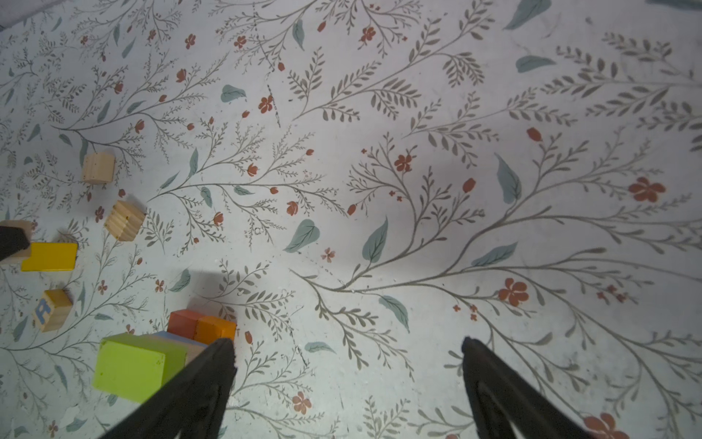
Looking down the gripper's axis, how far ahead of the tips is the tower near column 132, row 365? 3.8 centimetres in the pointing direction.
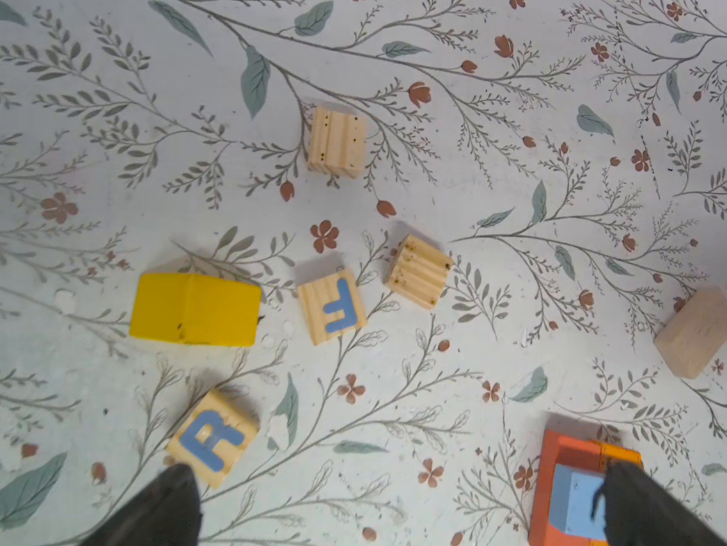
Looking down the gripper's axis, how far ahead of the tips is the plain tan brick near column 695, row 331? 16.9 centimetres in the pointing direction.
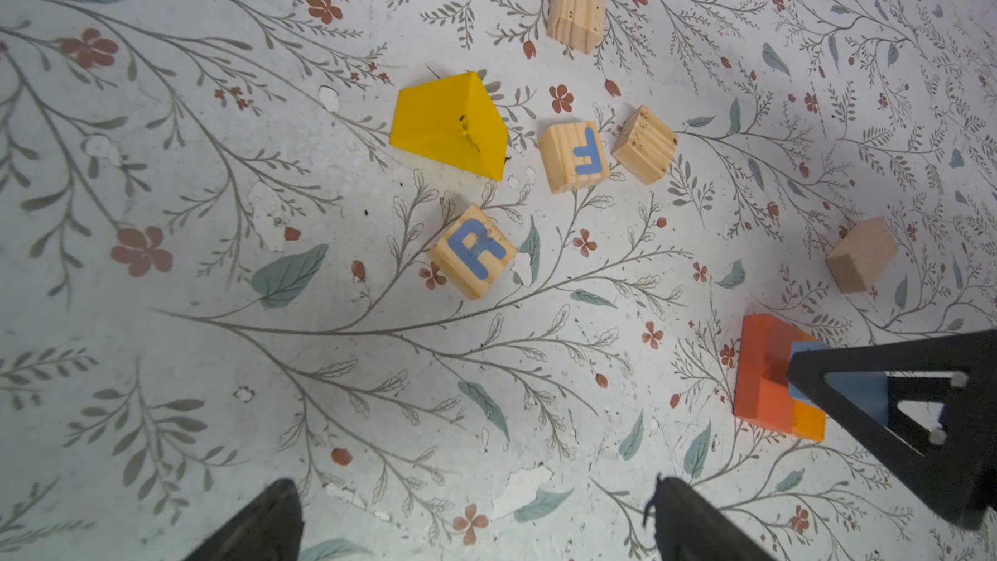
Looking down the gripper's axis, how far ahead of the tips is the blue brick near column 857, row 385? 9.3 centimetres in the pointing direction.
